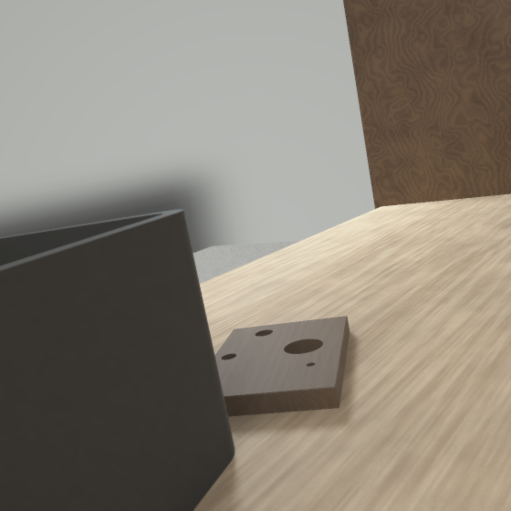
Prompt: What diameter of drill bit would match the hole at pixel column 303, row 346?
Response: 0.9 in

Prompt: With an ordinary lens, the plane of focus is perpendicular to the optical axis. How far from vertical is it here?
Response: 10 deg

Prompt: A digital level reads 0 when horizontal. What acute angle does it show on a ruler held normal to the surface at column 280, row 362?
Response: 90 deg

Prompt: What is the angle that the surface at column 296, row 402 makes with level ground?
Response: 90 deg

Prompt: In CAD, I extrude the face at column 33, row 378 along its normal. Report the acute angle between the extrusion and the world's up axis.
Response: 90 deg

